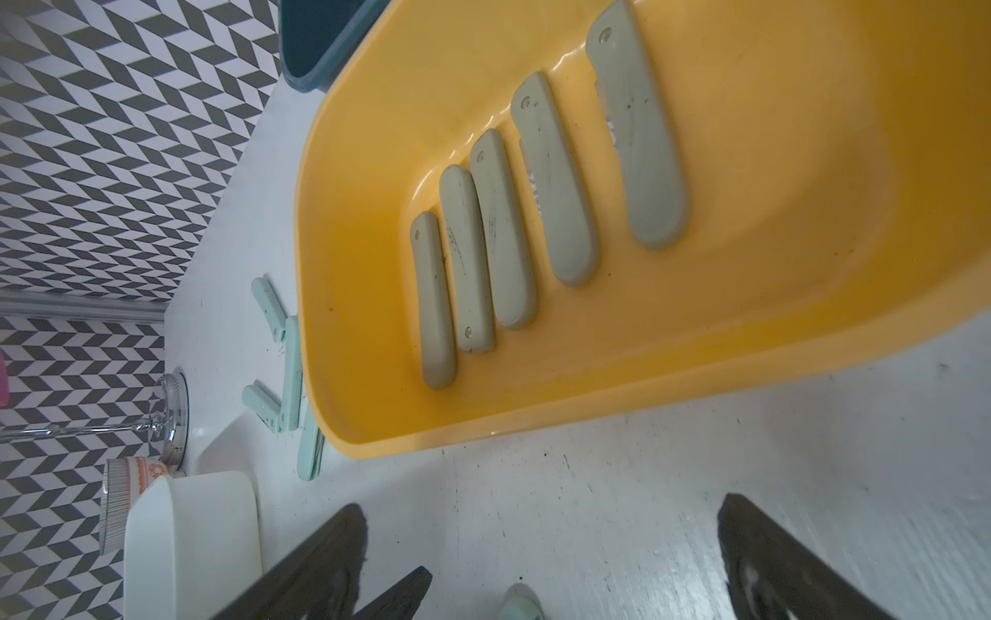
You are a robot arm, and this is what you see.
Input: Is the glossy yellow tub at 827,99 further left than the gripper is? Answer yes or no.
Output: No
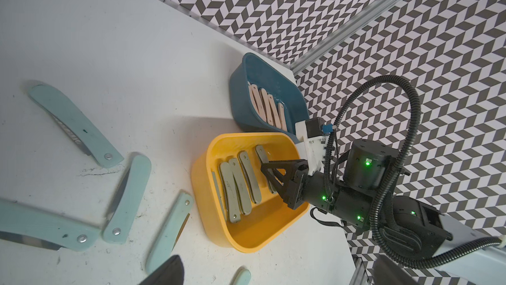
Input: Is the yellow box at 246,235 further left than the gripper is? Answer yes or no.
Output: Yes
